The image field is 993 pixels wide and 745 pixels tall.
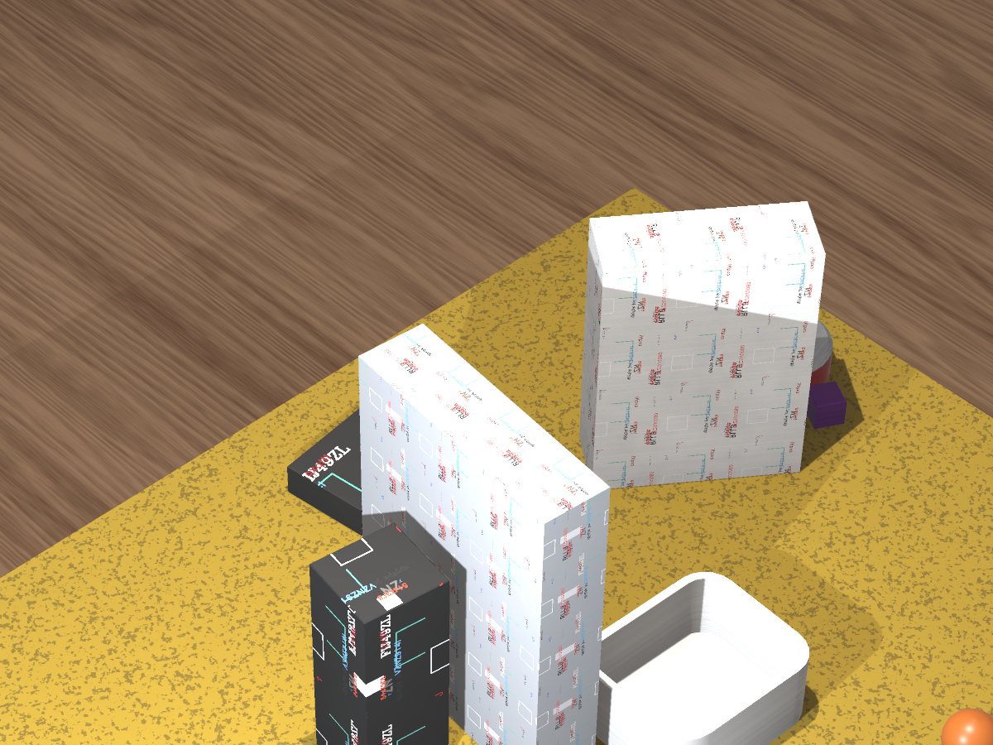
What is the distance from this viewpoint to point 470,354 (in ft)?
7.771

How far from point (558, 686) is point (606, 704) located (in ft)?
0.281

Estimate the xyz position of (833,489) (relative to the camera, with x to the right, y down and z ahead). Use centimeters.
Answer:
(26.0, 9.0, 226.1)

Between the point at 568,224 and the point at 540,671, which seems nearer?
the point at 540,671

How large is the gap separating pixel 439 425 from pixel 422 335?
8.9 cm

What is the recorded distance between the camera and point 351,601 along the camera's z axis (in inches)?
75.41

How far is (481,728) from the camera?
2051 millimetres

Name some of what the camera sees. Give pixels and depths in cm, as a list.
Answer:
- box [699,343]: 216.6 cm
- bin [700,670]: 211.8 cm

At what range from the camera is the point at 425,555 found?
200.5 centimetres

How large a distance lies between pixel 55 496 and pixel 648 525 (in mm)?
1359

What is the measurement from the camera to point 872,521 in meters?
2.236

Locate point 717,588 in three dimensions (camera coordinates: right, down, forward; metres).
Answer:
(0.159, 0.155, 2.110)

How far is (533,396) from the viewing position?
2.333m

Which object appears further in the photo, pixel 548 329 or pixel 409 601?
pixel 548 329

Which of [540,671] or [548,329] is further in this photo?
[548,329]

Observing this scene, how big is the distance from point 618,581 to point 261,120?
1.894 m

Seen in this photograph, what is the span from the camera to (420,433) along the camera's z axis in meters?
1.932

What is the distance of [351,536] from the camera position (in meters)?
2.216
